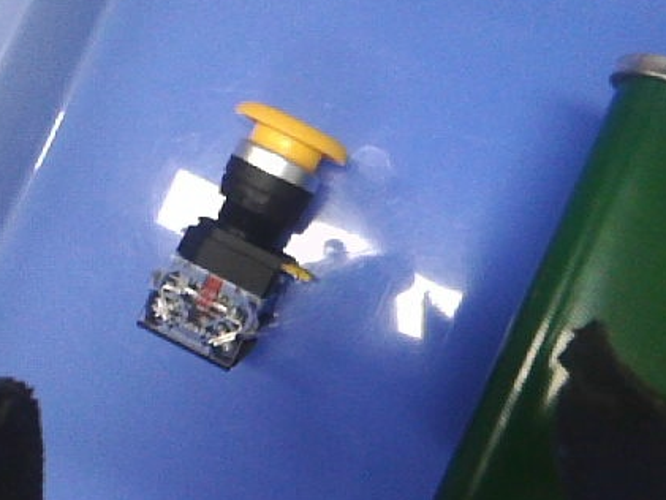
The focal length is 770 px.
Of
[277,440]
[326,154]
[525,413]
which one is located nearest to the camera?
[525,413]

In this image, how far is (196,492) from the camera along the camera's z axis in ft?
0.855

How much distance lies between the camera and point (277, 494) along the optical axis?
0.260 m

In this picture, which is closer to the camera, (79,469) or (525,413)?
(525,413)

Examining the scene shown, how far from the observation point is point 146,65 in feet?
0.873

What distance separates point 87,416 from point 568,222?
0.168 m

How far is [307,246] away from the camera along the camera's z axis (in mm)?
263

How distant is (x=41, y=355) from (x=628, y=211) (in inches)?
7.51

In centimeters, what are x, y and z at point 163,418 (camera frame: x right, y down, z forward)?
(-5.7, 5.7, 26.1)

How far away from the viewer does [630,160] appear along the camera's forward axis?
0.198 metres

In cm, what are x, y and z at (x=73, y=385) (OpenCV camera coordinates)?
(-8.9, 4.6, 26.2)

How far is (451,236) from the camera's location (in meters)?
0.260

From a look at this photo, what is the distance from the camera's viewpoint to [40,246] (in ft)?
0.867

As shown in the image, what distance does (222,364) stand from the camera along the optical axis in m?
0.231

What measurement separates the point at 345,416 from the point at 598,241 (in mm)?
105

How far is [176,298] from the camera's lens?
23.2 cm

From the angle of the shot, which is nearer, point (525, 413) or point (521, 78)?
point (525, 413)

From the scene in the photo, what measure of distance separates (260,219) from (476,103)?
0.281 ft

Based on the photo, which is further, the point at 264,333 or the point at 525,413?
the point at 264,333

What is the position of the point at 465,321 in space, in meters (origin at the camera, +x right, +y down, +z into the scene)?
(0.044, 0.024, 0.259)

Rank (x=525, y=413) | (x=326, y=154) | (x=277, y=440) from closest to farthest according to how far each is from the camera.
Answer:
(x=525, y=413), (x=326, y=154), (x=277, y=440)

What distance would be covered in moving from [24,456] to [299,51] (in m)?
0.192

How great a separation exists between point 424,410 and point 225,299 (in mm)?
78
